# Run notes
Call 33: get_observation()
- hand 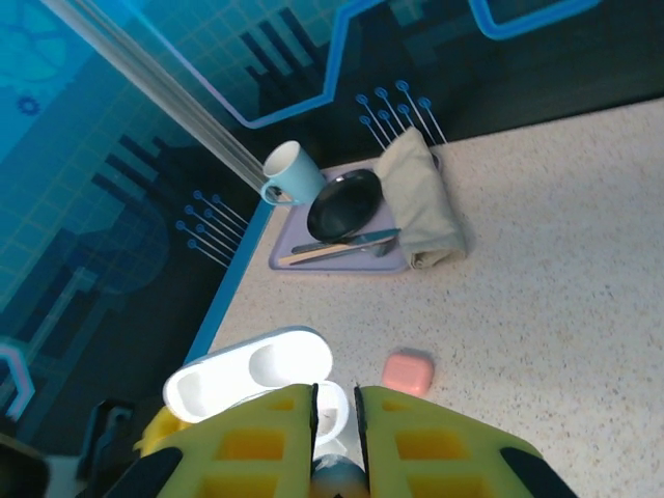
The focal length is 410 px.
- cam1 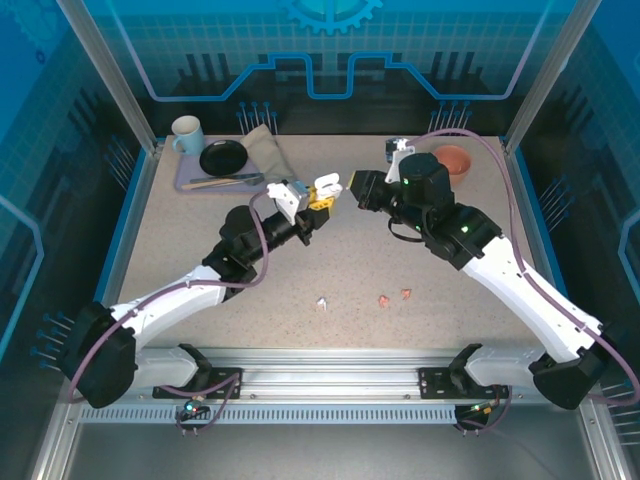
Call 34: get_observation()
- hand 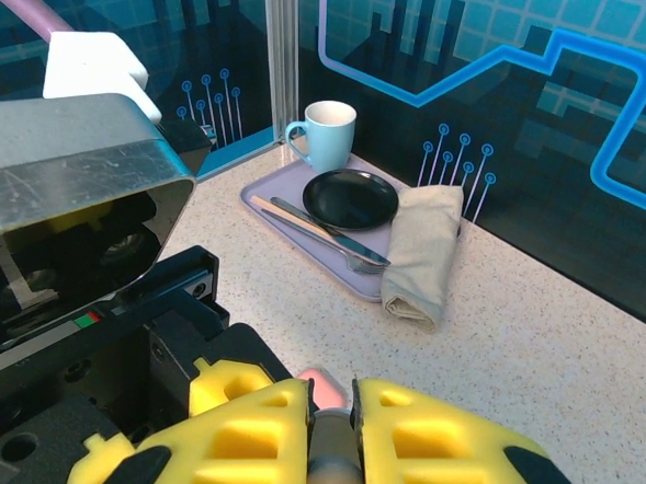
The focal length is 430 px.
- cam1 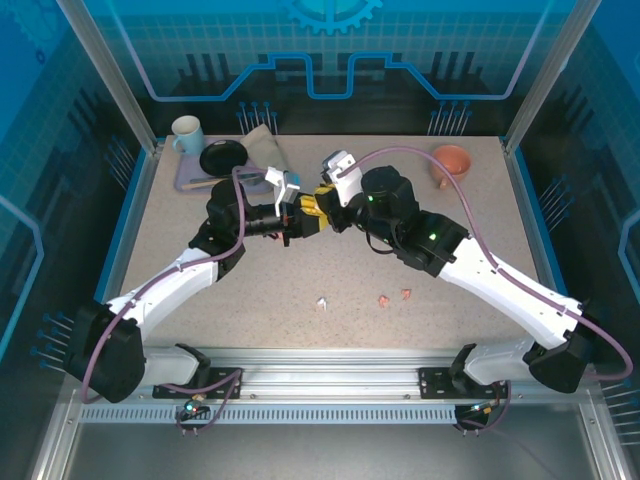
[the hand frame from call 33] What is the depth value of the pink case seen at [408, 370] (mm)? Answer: approximately 464 millimetres
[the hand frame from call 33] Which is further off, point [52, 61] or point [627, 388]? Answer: point [52, 61]
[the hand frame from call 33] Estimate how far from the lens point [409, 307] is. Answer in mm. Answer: approximately 535 millimetres
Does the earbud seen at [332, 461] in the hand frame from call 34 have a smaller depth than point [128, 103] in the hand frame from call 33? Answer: yes
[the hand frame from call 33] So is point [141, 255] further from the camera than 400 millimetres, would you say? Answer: yes
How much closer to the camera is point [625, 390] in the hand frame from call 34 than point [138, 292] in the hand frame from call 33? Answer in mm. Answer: 245 millimetres
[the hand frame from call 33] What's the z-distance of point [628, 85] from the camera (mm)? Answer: approximately 490 millimetres
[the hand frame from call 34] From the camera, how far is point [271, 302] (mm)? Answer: approximately 552 millimetres
